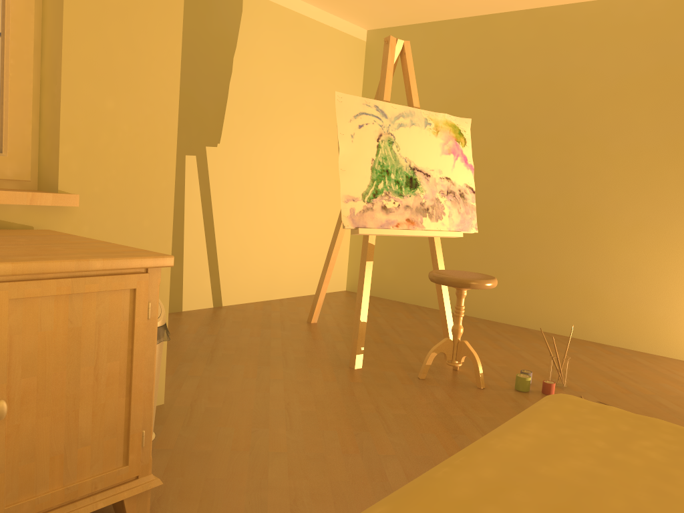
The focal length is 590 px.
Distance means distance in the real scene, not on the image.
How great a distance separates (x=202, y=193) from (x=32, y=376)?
297cm

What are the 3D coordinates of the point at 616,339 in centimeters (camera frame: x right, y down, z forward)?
(192, 58, 416)

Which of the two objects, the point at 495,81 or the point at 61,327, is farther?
the point at 495,81

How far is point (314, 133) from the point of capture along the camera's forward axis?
5009 mm

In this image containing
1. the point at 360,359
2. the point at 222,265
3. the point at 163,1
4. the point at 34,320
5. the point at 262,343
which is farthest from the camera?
the point at 222,265

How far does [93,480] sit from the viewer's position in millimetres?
1442

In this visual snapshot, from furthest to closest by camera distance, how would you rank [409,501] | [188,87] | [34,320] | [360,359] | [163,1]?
[188,87] > [360,359] > [163,1] > [34,320] > [409,501]

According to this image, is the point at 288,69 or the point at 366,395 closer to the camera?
the point at 366,395

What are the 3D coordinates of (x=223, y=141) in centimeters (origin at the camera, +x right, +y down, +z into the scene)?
(-85, -82, 426)

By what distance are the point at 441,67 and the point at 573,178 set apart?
4.78 feet

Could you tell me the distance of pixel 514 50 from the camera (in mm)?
4538

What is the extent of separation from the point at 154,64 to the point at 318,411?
151 cm

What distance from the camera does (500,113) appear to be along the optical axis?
4.62m

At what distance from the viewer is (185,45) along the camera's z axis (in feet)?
12.8

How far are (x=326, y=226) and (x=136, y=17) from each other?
3277mm

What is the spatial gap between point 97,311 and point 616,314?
3.72m

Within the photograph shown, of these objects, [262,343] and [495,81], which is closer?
[262,343]

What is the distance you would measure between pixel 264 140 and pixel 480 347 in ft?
7.31

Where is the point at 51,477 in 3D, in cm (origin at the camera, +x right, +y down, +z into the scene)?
(-67, 51, 137)

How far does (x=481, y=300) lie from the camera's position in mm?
4779

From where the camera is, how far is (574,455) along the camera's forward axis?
1197mm

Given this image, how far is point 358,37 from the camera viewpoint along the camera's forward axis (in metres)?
5.29

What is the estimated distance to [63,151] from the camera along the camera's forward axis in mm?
1973
